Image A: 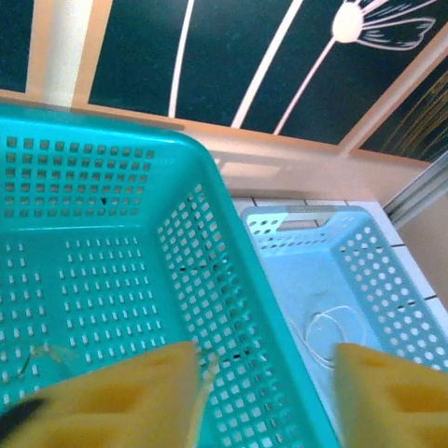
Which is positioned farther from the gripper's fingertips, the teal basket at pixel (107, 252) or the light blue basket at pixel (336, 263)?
the light blue basket
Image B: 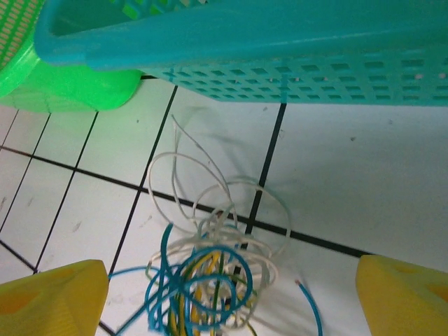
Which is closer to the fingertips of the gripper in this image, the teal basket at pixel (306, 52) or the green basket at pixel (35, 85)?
the teal basket
